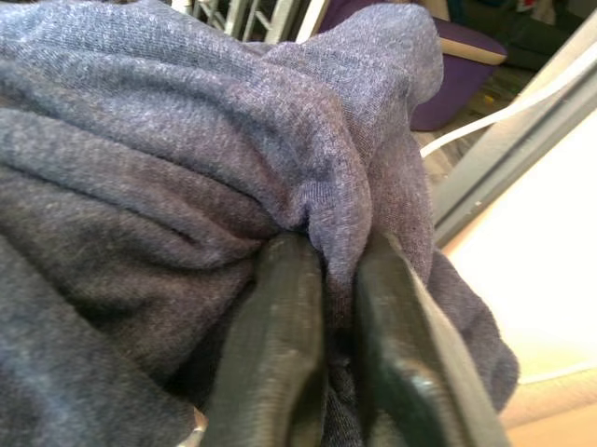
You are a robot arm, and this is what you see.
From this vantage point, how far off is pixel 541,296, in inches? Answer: Around 25.0 in.
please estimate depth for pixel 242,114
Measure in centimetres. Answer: About 7.5 cm from the camera.
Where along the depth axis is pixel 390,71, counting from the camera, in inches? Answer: Pixel 390,71 sits about 3.7 in away.
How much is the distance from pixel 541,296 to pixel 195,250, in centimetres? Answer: About 72.1 cm apart.
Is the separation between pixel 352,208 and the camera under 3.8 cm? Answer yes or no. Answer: No.
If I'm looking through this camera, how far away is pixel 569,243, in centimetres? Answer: It's roughly 58.8 cm from the lens.
